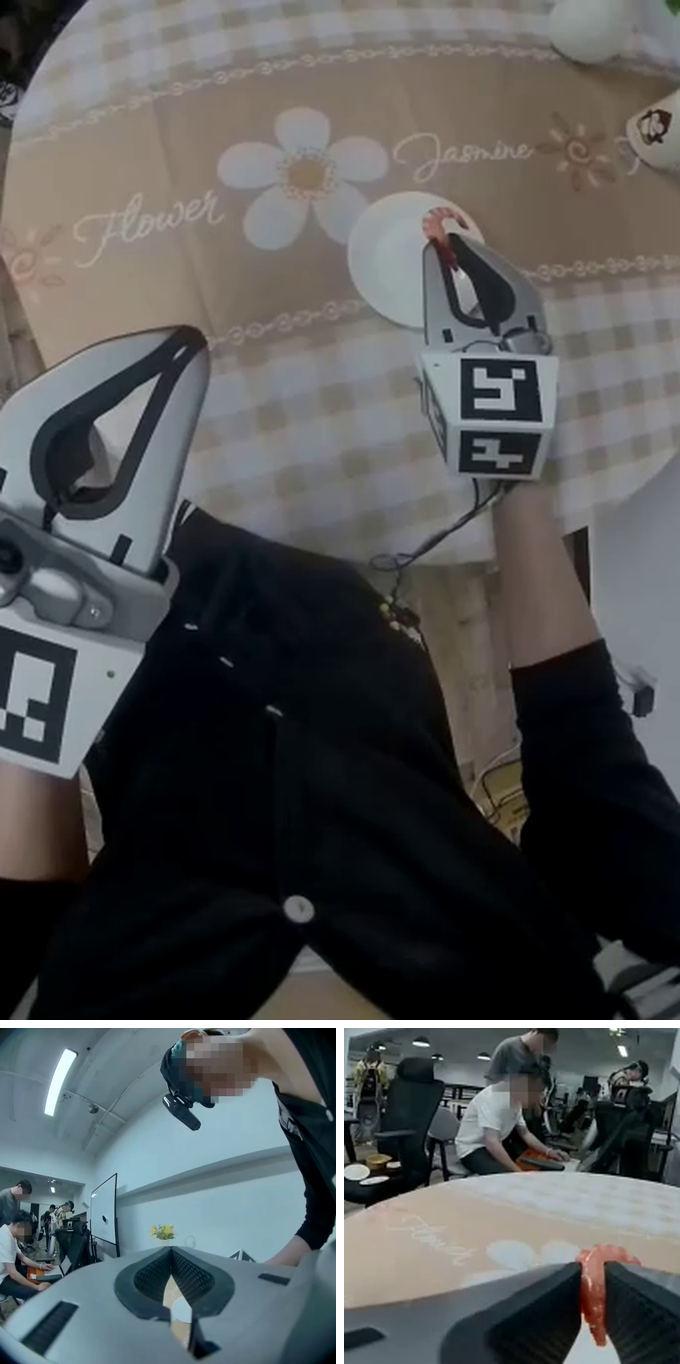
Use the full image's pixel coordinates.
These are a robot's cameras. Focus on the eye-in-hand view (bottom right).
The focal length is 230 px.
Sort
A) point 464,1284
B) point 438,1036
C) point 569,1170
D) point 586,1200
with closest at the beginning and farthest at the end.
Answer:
1. point 464,1284
2. point 586,1200
3. point 569,1170
4. point 438,1036

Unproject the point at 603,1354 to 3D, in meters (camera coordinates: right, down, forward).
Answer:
(0.073, 0.153, 0.189)

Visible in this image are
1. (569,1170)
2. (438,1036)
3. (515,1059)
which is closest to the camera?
(569,1170)

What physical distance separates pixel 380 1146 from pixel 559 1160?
1.318 m

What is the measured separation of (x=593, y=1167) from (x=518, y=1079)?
84.1 centimetres

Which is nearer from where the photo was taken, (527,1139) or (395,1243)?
(395,1243)

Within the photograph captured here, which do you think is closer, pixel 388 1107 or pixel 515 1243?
pixel 515 1243

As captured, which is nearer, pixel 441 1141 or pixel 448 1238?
pixel 448 1238

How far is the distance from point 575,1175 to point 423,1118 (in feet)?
3.822

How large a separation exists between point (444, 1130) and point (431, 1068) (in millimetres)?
485

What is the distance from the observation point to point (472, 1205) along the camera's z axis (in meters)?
0.485

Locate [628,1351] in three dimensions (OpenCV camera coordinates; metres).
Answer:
(0.044, 0.070, 0.083)

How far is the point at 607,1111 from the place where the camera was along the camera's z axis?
1536 mm

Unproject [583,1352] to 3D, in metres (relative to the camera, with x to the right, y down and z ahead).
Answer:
(0.056, 0.150, 0.195)

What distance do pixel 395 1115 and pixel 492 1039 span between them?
4.960 metres

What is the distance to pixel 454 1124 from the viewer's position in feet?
6.136

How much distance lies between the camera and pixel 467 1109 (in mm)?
1567

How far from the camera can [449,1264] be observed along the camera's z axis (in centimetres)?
31.8

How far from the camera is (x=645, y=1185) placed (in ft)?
2.088

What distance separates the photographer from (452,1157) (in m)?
1.815

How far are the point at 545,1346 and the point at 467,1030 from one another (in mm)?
7040

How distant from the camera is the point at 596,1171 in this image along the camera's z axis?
47.90 inches

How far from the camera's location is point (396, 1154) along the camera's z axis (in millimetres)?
1619
